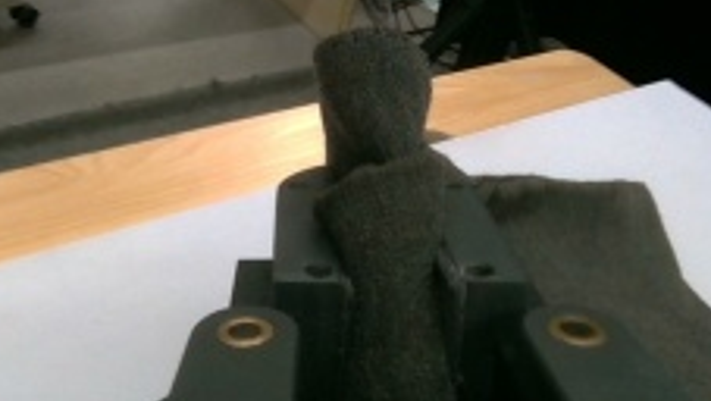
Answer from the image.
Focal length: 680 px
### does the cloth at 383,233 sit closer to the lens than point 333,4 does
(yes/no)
yes

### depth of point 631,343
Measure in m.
Approximately 0.072 metres.

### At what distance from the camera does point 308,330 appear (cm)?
Looks like 8.3 centimetres.

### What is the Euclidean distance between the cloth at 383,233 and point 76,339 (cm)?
Just about 27.5 centimetres.

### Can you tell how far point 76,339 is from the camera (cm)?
The camera is 31.9 centimetres from point 76,339.

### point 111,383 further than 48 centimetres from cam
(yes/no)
no

